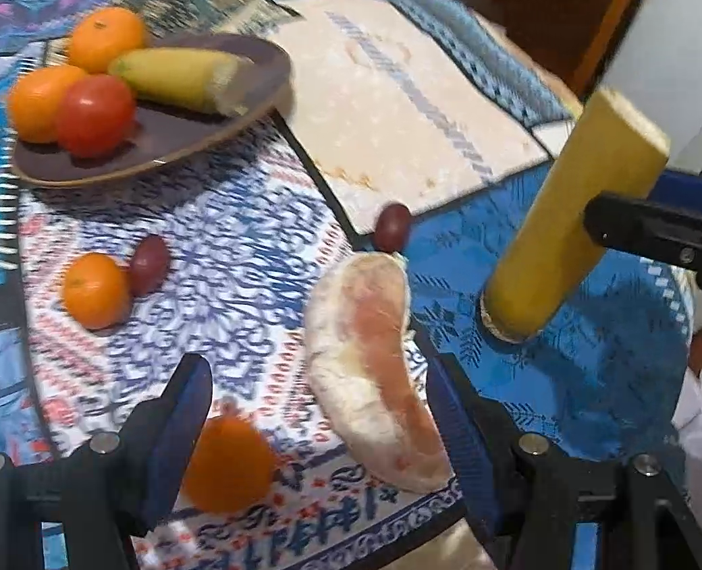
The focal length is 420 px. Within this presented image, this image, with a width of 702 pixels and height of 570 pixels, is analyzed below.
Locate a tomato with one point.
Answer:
(94,115)

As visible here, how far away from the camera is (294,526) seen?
0.136m

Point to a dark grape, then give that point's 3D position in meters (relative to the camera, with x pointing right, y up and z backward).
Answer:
[150,255], at (-0.091, 0.012, -0.174)

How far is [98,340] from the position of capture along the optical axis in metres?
0.163

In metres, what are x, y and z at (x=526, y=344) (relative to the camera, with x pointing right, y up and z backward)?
(0.088, -0.031, -0.195)

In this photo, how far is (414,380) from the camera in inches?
6.83

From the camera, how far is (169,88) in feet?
0.679

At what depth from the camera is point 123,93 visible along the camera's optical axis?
18.1 centimetres

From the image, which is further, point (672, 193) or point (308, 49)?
point (308, 49)

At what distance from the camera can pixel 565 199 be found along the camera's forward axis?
0.425ft

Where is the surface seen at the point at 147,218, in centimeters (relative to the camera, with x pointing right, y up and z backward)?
(-10.6, 3.4, -19.6)

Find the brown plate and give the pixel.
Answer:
(253, 104)

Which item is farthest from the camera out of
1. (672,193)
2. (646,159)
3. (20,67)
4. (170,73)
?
(20,67)

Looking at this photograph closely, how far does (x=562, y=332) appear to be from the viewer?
20.2 cm

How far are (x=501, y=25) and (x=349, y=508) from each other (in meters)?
2.074

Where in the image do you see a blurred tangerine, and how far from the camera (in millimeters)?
[229, 465], 133 millimeters

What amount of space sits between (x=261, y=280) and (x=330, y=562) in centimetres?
12.5

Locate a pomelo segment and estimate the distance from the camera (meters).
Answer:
(374, 367), 0.161 meters

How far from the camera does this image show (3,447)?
126mm

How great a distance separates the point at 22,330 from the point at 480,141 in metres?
0.292

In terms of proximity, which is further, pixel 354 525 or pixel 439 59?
pixel 439 59

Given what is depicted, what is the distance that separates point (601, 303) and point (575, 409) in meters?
0.072
